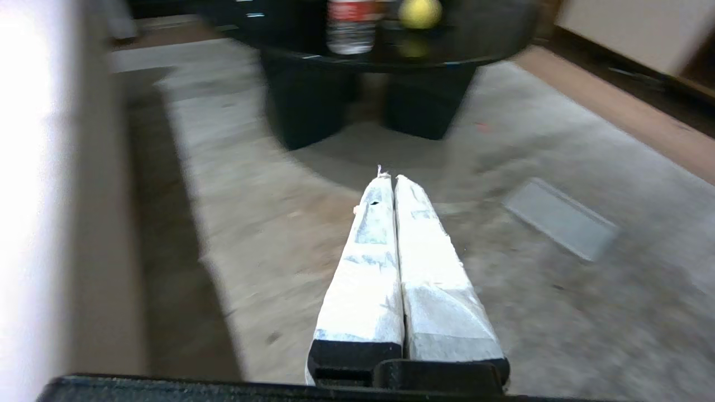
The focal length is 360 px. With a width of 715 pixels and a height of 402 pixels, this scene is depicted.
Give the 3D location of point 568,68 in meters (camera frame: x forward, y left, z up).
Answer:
(1.702, -1.004, 0.655)

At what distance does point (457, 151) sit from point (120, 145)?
959 millimetres

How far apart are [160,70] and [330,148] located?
847 millimetres

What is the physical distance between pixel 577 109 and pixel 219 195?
1384 mm

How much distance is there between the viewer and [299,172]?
3.563 feet

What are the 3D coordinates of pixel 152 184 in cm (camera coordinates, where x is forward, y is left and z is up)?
(101.6, 57.3, 6.3)

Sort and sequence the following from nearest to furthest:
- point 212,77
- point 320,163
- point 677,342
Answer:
point 677,342, point 320,163, point 212,77

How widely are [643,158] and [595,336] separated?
78.9 cm

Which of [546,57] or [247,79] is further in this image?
[546,57]

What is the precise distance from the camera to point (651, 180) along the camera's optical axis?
1160 mm

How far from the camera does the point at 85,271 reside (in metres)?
0.380

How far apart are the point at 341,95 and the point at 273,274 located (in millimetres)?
596

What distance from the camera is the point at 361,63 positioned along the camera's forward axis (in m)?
0.675

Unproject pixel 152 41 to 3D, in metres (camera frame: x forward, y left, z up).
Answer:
(1.630, 0.920, 0.751)

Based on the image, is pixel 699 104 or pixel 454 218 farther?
pixel 699 104

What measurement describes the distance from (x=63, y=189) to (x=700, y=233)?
1.434 meters

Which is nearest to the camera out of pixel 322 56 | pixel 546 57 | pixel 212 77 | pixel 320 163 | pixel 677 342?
pixel 322 56

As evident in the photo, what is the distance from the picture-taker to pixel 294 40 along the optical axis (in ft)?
2.361

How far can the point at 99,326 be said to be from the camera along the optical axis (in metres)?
0.383

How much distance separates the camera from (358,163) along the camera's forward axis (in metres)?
1.130

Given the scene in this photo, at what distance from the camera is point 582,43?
71.04 inches

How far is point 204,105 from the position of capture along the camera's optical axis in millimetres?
1302
